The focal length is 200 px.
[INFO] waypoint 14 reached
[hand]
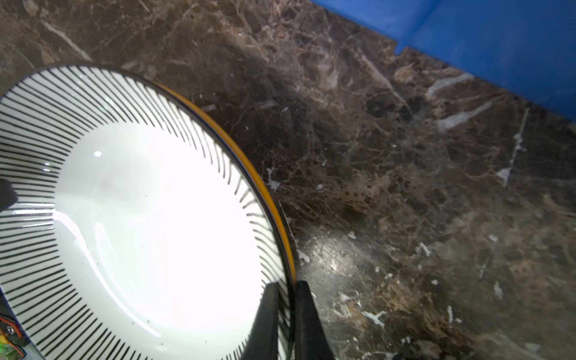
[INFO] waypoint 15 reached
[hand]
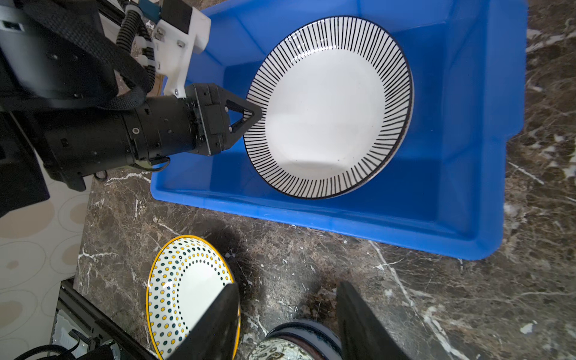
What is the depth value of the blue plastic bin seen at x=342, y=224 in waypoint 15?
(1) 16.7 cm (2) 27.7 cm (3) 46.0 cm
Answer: 1
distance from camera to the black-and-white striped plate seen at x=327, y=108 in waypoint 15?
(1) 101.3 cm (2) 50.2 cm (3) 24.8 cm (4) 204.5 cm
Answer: 3
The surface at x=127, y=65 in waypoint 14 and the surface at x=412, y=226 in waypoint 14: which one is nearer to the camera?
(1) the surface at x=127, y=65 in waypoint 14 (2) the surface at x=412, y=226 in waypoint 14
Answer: 2
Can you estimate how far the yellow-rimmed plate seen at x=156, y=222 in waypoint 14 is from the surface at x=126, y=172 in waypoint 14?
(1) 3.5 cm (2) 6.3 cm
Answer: 1
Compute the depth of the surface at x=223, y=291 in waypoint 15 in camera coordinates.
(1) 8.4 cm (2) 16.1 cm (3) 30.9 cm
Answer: 1
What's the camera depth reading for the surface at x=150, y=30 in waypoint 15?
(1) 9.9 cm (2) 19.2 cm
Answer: 2
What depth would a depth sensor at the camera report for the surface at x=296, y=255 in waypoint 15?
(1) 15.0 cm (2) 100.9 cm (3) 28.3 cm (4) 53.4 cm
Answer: 3
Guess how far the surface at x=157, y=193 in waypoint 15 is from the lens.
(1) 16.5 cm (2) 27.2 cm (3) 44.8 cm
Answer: 2
